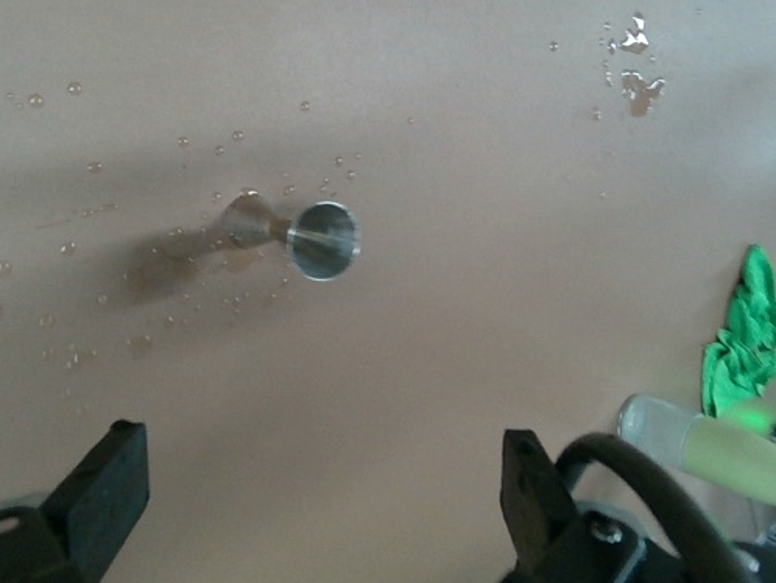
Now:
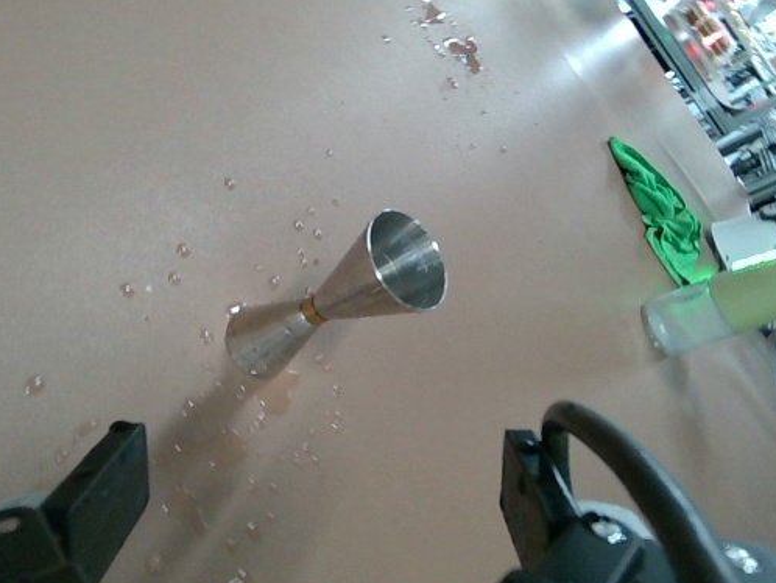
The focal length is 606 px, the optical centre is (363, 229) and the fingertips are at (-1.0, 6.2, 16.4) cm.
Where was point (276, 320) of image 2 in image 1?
[255, 218]
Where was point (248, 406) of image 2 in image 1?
[214, 254]
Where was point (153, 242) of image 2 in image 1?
[221, 120]
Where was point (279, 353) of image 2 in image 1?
[248, 237]
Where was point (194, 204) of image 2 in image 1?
[266, 108]
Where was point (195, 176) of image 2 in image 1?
[282, 89]
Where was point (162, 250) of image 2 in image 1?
[224, 128]
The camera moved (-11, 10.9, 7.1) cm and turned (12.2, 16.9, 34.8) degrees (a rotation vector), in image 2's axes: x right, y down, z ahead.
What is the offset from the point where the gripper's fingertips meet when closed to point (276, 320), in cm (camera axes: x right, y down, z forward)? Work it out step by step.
Same point in image 1: (255, 218)
Lens distortion: small
Without the rotation = (255, 218) rotated by (-12.2, -16.9, -34.8) degrees = (116, 478)
Shift in x = 116 - 276 = -160 px
Pixels from centre = 116 - 363 = -247 px
Depth = (focal length × move right - pixels from centre × move ahead) / shift = (606 × (-11) - (-247) × 7.1) / (-160) = (-6666 - (-1753.7)) / (-160) = -4912.3 / (-160) = 30.7 cm
Right of the camera = (x - centre x) × depth / focal length = (276 - 363) × 30.7 / 606 = -4.4 cm
Down from the camera = (y - centre y) × depth / focal length = (320 - 229) × 30.7 / 606 = 4.6 cm
From the fingertips = (right, down, depth) - fingertips = (-4.4, 4.6, 30.7) - (-1.0, 6.2, 16.4) = (-3.4, -1.6, 14.3) cm
Would the fingertips close on that exact spot? no
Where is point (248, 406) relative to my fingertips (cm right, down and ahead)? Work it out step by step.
Same point in image 1: (214, 254)
Lens distortion: small
Without the rotation = (214, 254) rotated by (-12.2, -16.9, -34.8) degrees = (94, 546)
Shift in x = 94 - 248 = -154 px
Pixels from centre = 94 - 363 = -269 px
Depth = (focal length × move right - pixels from centre × move ahead) / shift = (606 × (-11) - (-269) × 7.1) / (-154) = (-6666 - (-1909.9)) / (-154) = -4756.1 / (-154) = 30.9 cm
Right of the camera = (x - centre x) × depth / focal length = (248 - 363) × 30.9 / 606 = -5.9 cm
Down from the camera = (y - centre y) × depth / focal length = (406 - 229) × 30.9 / 606 = 9.0 cm
From the fingertips = (right, down, depth) - fingertips = (-5.9, 9.0, 30.9) - (-1.0, 6.2, 16.4) = (-4.9, 2.8, 14.5) cm
Would the fingertips close on that exact spot? no
